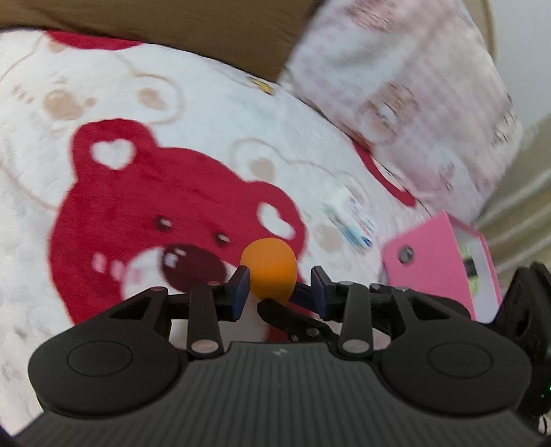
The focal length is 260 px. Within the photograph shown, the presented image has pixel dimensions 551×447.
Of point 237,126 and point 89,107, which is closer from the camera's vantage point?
point 89,107

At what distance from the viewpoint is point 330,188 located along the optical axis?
326 mm

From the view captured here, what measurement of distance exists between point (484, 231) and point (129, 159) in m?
1.063

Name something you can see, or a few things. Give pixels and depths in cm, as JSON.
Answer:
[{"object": "orange sponge", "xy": [269, 265], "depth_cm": 15.1}, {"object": "pink box", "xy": [441, 261], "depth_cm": 26.0}]

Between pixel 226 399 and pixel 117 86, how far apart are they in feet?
0.896

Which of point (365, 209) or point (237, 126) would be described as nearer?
point (237, 126)

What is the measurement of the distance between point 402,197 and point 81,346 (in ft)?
1.665

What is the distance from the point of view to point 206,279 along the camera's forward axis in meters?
0.180

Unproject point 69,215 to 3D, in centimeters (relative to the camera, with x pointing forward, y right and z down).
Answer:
(13.5, -14.5, 0.3)

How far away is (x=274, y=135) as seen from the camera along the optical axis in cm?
30.2

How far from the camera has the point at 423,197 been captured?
498mm

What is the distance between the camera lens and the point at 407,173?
468 mm

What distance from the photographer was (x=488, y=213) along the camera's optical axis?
0.723 meters

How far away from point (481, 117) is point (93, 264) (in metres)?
0.648

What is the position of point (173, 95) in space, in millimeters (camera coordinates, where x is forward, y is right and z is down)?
(235, -110, -123)

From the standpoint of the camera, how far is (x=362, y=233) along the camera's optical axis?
30.1cm

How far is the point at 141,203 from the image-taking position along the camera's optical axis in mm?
174

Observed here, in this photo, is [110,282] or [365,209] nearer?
[110,282]
